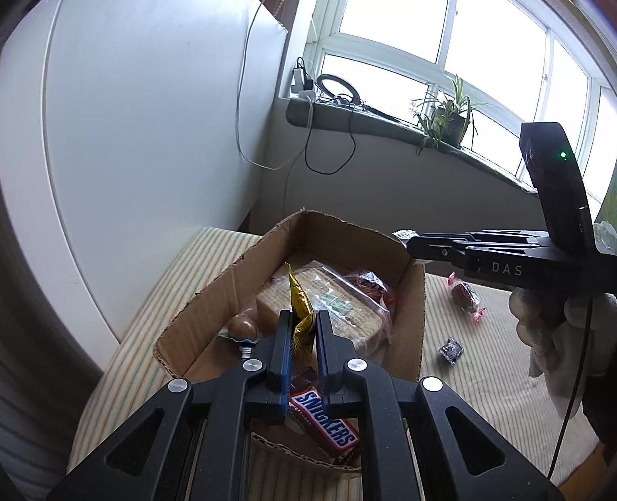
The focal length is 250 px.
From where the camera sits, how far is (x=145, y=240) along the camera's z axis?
216 mm

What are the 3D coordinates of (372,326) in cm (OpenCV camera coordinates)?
(5.9, 6.9, 21.1)

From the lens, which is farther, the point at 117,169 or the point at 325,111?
the point at 325,111

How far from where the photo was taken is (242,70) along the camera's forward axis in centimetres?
32.3

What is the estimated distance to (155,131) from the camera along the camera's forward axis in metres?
0.182

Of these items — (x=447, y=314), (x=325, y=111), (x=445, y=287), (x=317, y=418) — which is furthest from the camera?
(x=325, y=111)

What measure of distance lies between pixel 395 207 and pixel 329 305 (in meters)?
0.581

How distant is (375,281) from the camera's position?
25.9 cm

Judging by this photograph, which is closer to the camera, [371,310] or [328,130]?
[371,310]

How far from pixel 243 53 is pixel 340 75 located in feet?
3.627

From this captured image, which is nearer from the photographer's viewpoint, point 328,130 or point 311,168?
point 328,130

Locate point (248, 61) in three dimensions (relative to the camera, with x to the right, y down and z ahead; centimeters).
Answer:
(-10.5, -33.9, 33.3)

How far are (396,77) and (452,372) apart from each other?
146.6 cm

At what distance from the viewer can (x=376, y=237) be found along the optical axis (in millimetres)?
305

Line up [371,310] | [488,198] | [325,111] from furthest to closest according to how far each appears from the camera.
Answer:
[488,198] > [325,111] > [371,310]

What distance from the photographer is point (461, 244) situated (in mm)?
148

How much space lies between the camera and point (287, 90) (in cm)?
64.5

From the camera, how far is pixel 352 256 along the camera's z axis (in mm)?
326

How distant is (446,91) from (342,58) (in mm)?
645

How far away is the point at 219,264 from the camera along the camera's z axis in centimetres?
29.9

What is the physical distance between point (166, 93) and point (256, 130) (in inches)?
14.45

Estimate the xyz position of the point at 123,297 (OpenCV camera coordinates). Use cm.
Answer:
(-18.3, 4.6, 18.9)

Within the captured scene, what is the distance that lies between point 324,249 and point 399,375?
203 millimetres
